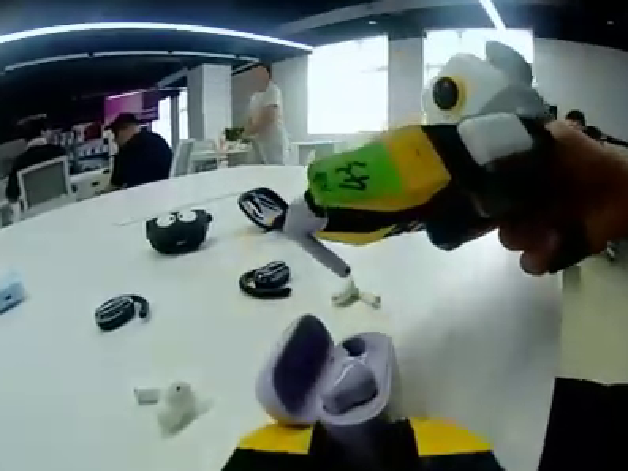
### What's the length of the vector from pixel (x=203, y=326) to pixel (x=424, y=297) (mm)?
about 148 mm

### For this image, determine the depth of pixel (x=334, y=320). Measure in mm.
about 197 mm

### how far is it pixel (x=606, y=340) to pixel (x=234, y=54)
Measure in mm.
about 6569 mm

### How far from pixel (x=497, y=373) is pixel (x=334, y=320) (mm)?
about 100 mm

